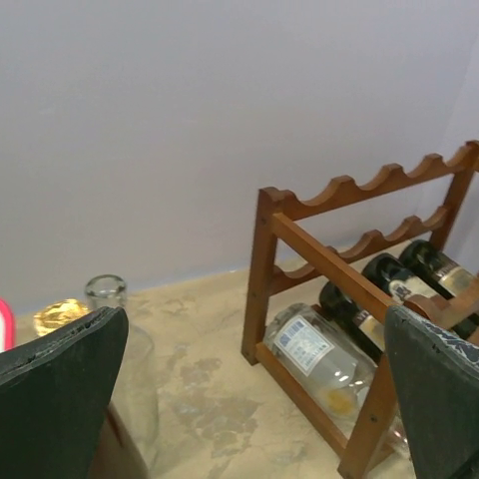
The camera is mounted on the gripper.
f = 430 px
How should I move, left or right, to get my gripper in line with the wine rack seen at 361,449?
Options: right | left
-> right
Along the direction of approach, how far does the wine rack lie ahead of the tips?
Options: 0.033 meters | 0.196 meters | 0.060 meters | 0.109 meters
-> 0.060 meters
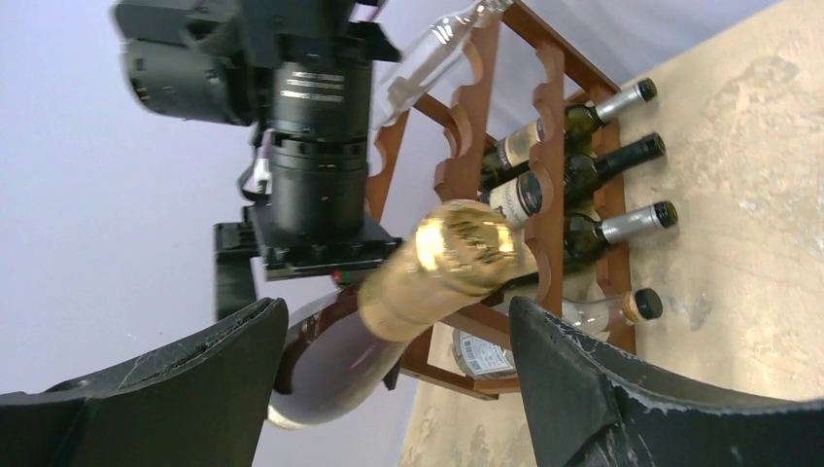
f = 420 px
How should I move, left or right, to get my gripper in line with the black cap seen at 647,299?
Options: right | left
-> right
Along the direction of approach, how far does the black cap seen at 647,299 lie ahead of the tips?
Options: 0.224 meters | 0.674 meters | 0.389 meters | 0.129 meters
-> 0.129 meters
